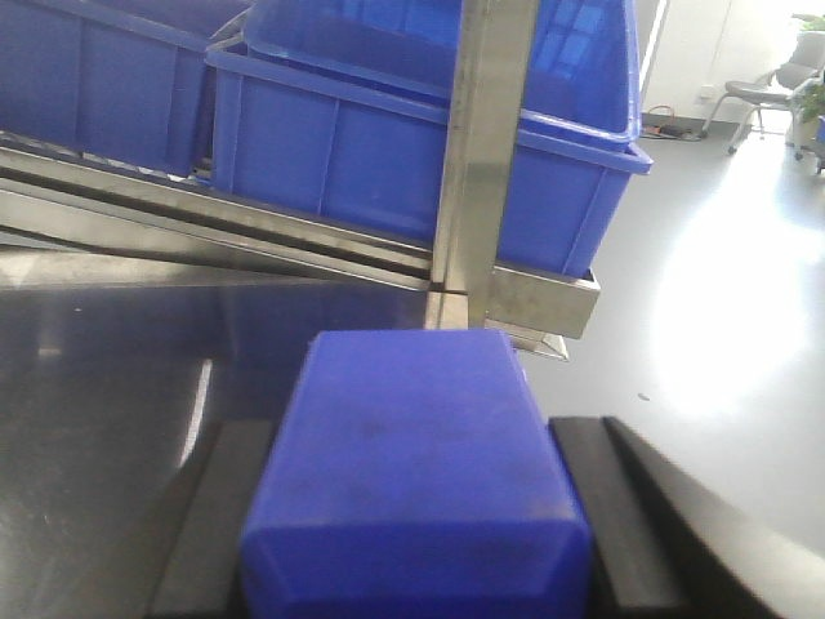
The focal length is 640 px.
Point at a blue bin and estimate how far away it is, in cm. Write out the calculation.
Position in the image: (417, 495)
Edge pixels: (263, 474), (567, 474)
Span in pixels = 567 − 263 = 304 px
Actual span ≈ 4.0 cm
Depth = focal length × actual span ÷ span in pixels = 640 × 4.0 ÷ 304 = 8.4 cm
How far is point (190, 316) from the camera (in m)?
0.583
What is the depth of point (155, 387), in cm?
48.5
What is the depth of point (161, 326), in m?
0.562
